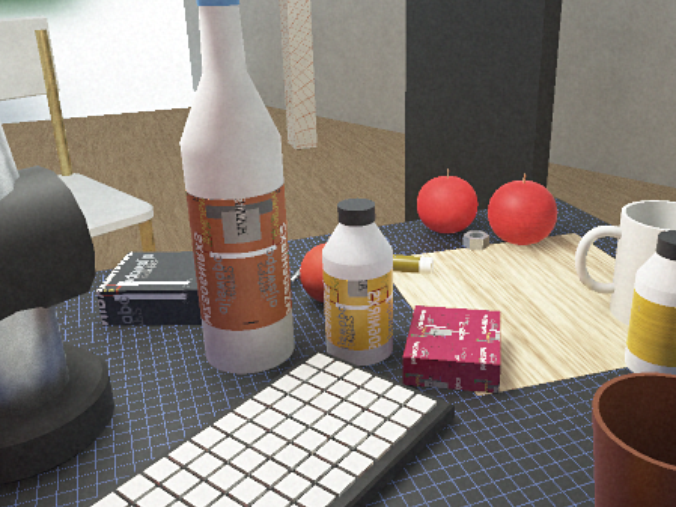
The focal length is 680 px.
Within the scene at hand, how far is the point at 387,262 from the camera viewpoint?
54.2cm

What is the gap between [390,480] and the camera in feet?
1.444

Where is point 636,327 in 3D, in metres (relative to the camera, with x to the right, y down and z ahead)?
(0.235, 0.058, 0.528)

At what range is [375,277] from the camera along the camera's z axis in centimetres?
53.7

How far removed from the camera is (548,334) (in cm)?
59.8

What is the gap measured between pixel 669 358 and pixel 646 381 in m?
0.172

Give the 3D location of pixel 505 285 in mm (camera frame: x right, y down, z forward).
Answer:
(171, 32, 689)

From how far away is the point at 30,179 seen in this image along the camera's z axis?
0.452 meters

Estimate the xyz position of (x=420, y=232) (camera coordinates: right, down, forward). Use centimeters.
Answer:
(10.3, -2.6, 82.8)

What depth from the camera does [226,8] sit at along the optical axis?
47.3cm

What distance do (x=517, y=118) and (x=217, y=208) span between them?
1399 mm

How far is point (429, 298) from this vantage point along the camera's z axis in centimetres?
66.9

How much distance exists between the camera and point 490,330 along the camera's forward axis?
55.7cm

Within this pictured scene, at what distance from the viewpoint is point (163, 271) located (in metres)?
0.661
